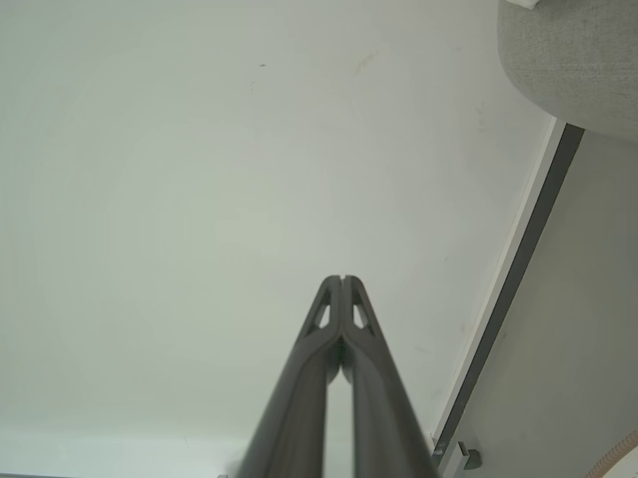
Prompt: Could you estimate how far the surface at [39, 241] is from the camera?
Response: 68.2 centimetres

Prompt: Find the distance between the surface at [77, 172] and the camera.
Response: 62.4 centimetres

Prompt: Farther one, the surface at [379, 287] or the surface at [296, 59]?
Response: the surface at [379, 287]

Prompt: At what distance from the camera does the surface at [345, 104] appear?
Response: 57.2 centimetres

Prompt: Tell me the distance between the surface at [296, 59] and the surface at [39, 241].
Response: 61.5 centimetres

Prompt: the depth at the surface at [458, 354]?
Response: 83.2 centimetres

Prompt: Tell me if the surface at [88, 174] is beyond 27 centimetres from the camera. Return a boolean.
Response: true

